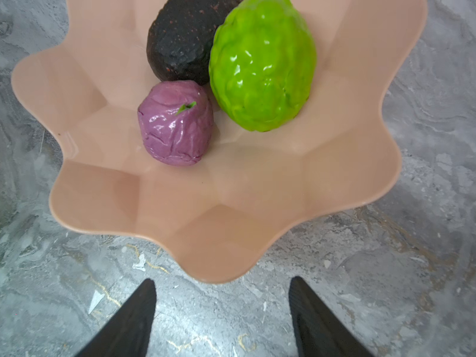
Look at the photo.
After img = np.fliplr(img), which side of the purple ball at (175, 109) is the bright green bumpy ball at (263, 53) on, right or left? Answer: left
Would 'it's to the left of the bright green bumpy ball at (263, 53)' be a correct hint for locating the purple ball at (175, 109) in this photo? Answer: yes
When handing tools across in bottom-to-top image order, which of the purple ball at (175, 109) or the bright green bumpy ball at (263, 53) passes over first? Answer: the purple ball
